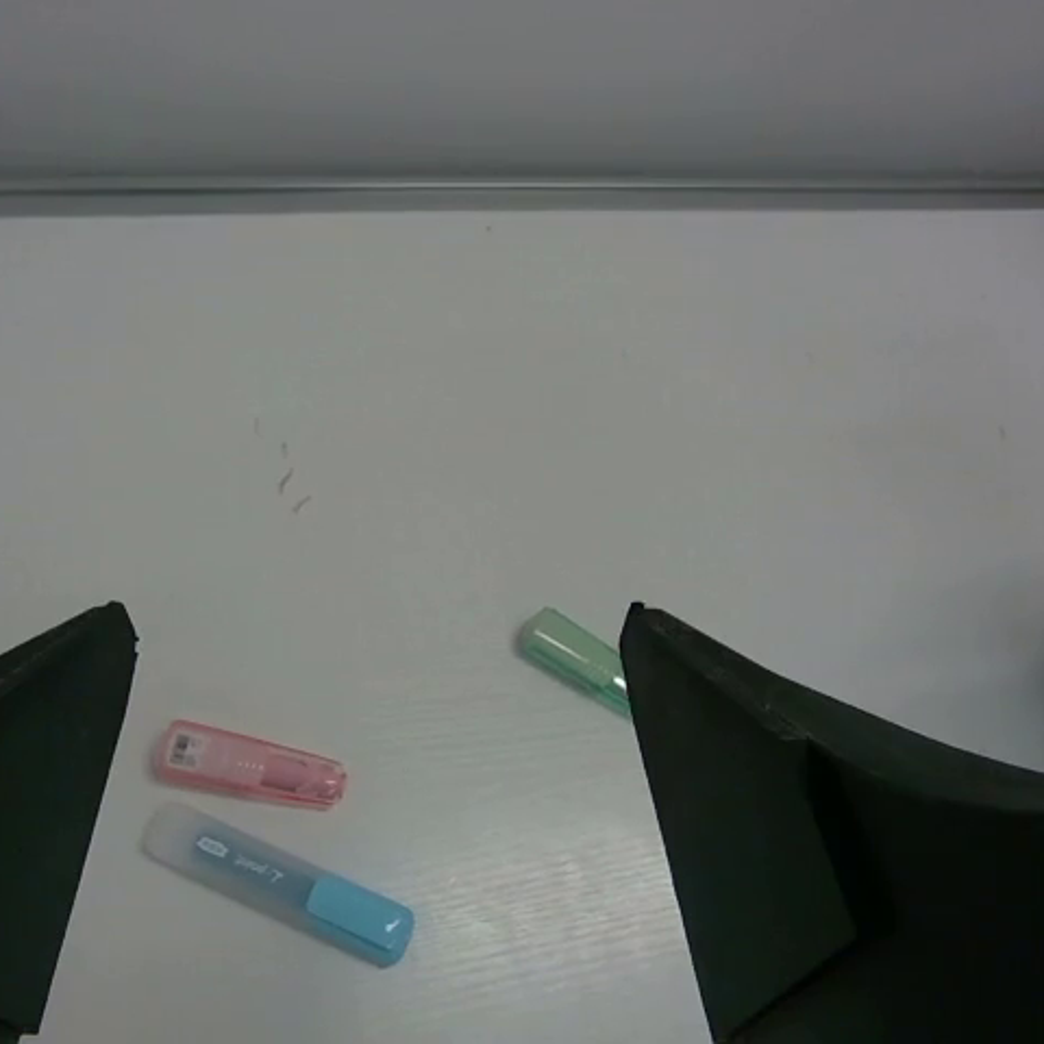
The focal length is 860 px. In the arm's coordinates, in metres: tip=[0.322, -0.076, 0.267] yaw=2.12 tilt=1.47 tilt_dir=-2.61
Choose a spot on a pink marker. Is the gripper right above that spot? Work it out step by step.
Pink marker: pixel (199, 755)
Going straight down, the gripper lands at: (317, 899)
Offset right in the image ≈ -0.055 m
Offset up in the image ≈ 0.059 m
Image right, in the arm's axes = (cos(yaw), sin(yaw)) = (cos(2.12), sin(2.12)) = (-0.522, 0.853)
Image up, in the arm's axes = (-sin(yaw), cos(yaw)) = (-0.853, -0.522)
Move = offset right × image right + offset up × image up = -0.055 × (-0.522, 0.853) + 0.059 × (-0.853, -0.522) = (-0.022, -0.078) m
Target = tip + move = (0.322, -0.076) + (-0.022, -0.078) = (0.300, -0.154) m
Length of the move = √((-0.022)² + (-0.078)²) = 0.081 m
Lined up (within 0.02 m)? 0.081 ≥ 0.02, so no
